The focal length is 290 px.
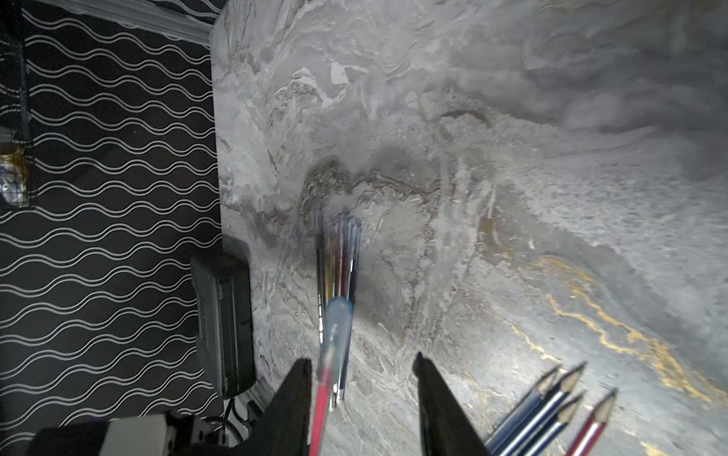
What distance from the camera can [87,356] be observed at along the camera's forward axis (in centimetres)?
58.0

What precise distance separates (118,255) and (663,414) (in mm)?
794

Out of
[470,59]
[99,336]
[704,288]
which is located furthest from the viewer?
[99,336]

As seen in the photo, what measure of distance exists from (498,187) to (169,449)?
0.845ft

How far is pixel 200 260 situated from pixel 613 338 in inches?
24.86

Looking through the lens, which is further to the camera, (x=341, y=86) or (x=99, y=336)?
(x=99, y=336)

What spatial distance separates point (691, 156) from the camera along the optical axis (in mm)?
124

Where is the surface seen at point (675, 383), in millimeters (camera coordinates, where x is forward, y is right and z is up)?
(136, 146, -67)

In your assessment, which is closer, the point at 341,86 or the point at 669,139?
the point at 669,139

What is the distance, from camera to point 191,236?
26.94 inches

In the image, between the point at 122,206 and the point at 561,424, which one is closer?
the point at 561,424

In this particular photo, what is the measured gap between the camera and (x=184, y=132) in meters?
0.662

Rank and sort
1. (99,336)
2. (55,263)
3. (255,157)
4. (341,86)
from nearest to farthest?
(341,86) → (255,157) → (55,263) → (99,336)

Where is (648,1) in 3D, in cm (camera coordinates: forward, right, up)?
(12.7, 13.3, 9.8)

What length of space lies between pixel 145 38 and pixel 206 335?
23.59 inches

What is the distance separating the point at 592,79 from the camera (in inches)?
5.73

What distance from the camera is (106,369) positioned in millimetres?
600

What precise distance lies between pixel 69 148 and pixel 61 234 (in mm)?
151

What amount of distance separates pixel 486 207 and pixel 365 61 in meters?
0.175

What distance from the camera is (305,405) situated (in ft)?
0.293

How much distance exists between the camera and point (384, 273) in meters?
0.276

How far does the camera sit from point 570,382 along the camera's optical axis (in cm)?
16.8

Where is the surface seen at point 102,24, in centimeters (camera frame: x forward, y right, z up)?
(56.2, -52.4, 38.0)
